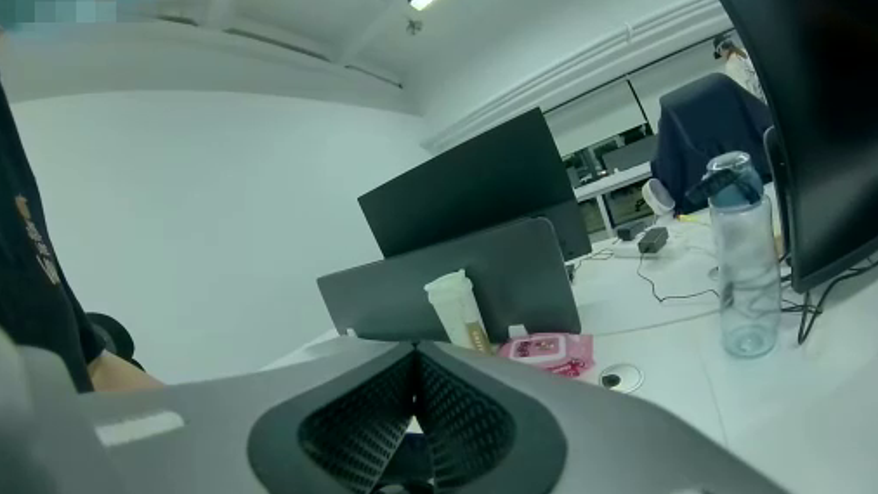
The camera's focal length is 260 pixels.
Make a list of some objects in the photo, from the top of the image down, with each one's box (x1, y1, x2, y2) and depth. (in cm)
white cup: [425, 270, 493, 354], 46.9 cm
pink wipes package: [498, 333, 593, 378], 36.1 cm

